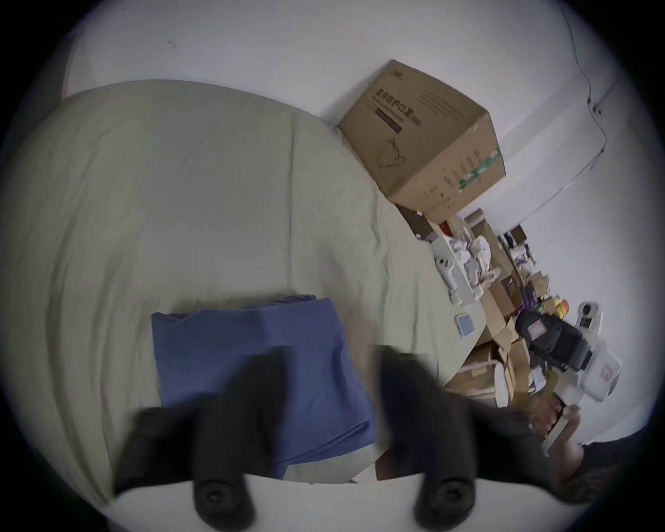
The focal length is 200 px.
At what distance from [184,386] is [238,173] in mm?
346

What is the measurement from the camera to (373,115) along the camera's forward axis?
713mm

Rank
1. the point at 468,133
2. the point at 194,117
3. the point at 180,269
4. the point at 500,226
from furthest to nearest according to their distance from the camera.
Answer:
the point at 500,226 > the point at 468,133 > the point at 194,117 > the point at 180,269

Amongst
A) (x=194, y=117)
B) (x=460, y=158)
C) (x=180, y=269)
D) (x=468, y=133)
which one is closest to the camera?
(x=180, y=269)

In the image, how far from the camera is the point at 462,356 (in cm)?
46.3

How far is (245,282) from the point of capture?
0.772 ft

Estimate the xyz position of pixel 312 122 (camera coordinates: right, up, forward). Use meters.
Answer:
(-0.088, 0.630, 0.708)

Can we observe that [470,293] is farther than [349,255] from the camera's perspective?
Yes

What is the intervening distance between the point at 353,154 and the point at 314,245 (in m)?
0.606

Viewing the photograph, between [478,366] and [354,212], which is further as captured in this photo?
[478,366]

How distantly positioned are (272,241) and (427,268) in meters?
0.488

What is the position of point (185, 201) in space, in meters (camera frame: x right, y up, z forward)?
(-0.219, 0.097, 0.230)

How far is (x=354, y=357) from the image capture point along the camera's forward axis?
0.886 feet

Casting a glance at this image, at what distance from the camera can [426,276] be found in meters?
0.543

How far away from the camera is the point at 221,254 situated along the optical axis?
233 millimetres

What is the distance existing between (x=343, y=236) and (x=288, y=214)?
12.0 centimetres

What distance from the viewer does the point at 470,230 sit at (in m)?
1.298

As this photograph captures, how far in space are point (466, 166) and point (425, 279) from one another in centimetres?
49.6

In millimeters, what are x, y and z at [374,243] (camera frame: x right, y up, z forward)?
(97, 55, 455)

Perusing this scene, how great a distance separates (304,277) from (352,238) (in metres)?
0.163

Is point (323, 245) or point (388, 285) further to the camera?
point (388, 285)

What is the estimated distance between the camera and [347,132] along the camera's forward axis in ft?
2.759

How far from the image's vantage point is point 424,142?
0.547 meters
